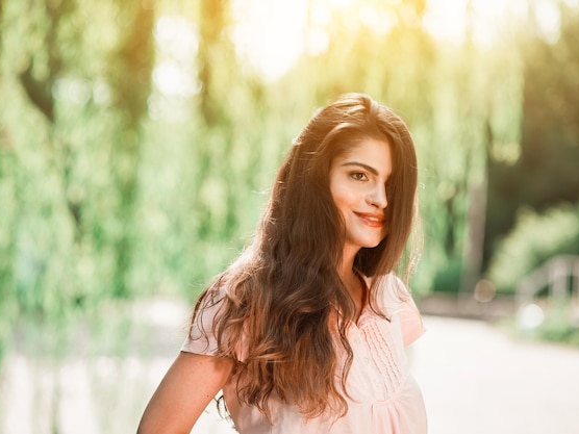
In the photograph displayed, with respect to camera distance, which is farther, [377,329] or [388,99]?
[388,99]

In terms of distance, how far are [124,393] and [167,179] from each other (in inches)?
41.9

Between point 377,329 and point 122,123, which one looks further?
point 122,123

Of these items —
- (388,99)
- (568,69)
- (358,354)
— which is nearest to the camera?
(358,354)

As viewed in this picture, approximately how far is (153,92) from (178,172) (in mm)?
429

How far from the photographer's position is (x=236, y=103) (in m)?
4.41

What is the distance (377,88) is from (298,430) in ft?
10.7

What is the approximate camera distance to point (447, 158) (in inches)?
211

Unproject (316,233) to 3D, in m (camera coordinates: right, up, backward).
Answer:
(0.05, -0.03, -1.70)

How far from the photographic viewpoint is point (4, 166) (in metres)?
4.09

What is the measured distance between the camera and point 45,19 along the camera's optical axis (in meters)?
4.08

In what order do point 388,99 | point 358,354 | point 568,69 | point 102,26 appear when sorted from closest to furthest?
point 358,354 < point 102,26 < point 388,99 < point 568,69

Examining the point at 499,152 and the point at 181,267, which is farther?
the point at 499,152

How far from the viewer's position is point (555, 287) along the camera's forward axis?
18.6 meters

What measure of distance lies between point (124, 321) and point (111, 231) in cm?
45

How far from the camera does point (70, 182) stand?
4233 millimetres

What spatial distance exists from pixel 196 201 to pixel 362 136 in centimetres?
280

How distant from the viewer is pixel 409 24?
4675mm

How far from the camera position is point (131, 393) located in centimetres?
427

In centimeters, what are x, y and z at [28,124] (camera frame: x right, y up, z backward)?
(-123, 44, -419)

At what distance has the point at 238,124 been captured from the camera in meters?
4.46

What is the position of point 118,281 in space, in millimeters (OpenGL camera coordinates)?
(-836, -315, -4336)

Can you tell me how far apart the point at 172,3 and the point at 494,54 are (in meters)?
2.14
